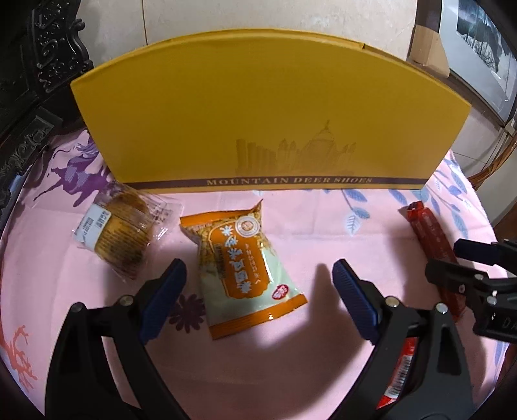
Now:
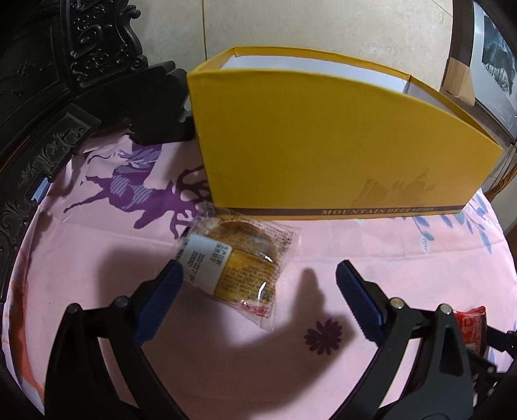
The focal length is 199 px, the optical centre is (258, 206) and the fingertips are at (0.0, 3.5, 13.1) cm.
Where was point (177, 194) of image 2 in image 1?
[104, 176]
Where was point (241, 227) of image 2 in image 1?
[122, 197]
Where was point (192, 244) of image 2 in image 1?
[89, 212]
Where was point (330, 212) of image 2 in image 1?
[216, 182]
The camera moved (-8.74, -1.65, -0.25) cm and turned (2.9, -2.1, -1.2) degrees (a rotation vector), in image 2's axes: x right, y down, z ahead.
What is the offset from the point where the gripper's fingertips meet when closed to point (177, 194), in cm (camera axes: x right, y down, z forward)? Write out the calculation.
Match in image 1: (104, 176)
Lens distortion: too large to triangulate
Estimated depth ≈ 18.5 cm
Right of the camera ≈ -8.0 cm
Down from the camera ≈ -1.2 cm
From the fingertips = (right, down, depth) − fingertips = (-8.0, -1.2, 18.5) − (0.0, 3.5, 13.1) = (-8.0, -4.7, 5.4) cm
Between the fingers? no
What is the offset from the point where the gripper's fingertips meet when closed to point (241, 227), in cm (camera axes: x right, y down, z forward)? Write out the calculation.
Match in image 1: (122, 197)
Lens distortion: too large to triangulate
Estimated depth ≈ 13.6 cm
Right of the camera = (x − centre x) × depth ÷ focal length = (241 − 258) × 13.6 ÷ 199 = -1.2 cm
Down from the camera = (y − centre y) × depth ÷ focal length = (227 − 206) × 13.6 ÷ 199 = 1.4 cm
From the fingertips = (right, down, depth) − fingertips = (-1.2, 1.4, 13.6) − (0.0, 3.5, 13.1) = (-1.2, -2.1, 0.5) cm
Between the fingers? maybe
